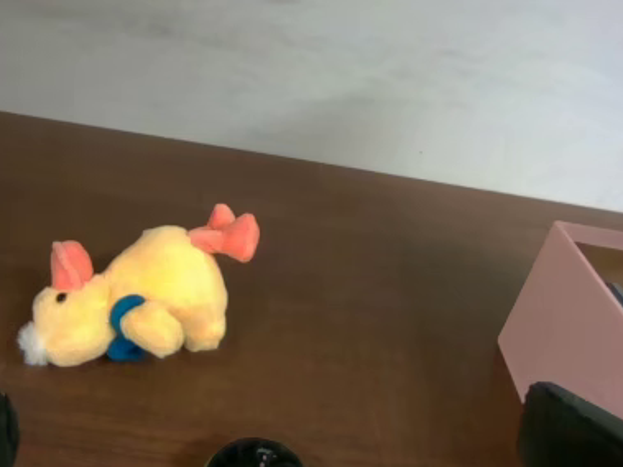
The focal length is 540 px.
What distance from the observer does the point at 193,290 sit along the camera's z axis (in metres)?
0.306

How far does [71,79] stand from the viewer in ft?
1.910

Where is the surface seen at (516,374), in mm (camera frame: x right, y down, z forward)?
(135, 93, 363)

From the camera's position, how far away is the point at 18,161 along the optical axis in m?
0.503

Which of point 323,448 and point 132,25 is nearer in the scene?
point 323,448

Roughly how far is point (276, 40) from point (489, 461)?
442 mm

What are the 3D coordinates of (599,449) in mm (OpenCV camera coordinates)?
(40, 30, 77)

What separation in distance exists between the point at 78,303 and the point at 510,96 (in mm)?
497

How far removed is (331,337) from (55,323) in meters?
0.177

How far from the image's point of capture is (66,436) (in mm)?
264

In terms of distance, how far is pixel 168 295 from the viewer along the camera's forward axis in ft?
0.984

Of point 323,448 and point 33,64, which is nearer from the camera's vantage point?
point 323,448

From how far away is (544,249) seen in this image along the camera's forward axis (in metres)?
0.357

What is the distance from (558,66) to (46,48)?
0.553 meters

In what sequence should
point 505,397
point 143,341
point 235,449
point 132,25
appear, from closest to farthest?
point 235,449
point 143,341
point 505,397
point 132,25

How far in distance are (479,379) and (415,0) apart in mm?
379

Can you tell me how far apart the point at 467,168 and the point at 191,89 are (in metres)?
0.331

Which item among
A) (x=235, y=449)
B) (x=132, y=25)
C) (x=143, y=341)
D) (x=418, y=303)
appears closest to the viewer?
(x=235, y=449)

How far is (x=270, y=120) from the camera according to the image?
0.608 m

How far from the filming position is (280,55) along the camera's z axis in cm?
57.1

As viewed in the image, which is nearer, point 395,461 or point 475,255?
point 395,461

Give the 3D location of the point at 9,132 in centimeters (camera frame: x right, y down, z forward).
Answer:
(-32.9, -11.0, 55.3)

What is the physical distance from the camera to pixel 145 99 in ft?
1.952
